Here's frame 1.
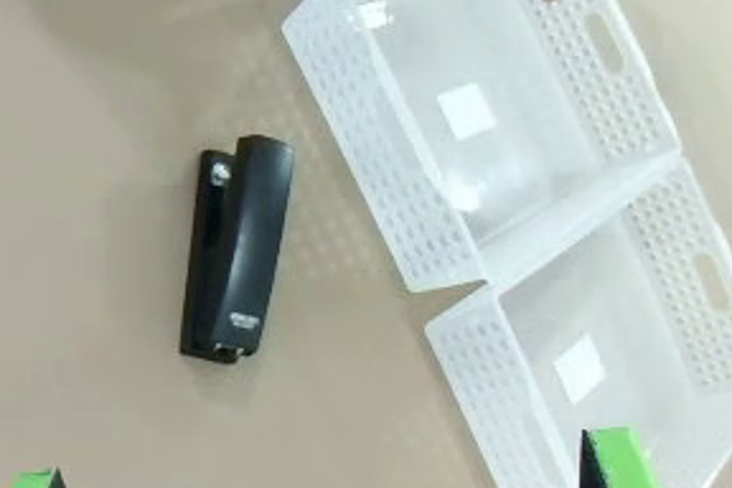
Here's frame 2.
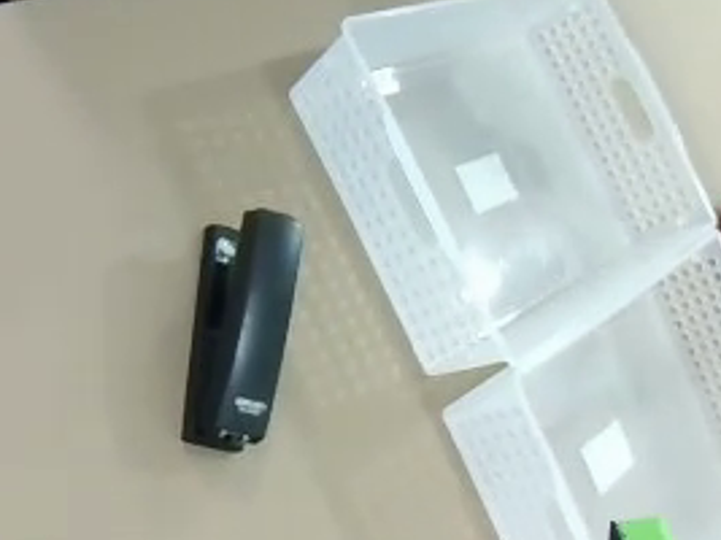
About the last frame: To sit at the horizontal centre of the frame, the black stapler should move right.
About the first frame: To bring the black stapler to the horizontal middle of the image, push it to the right.
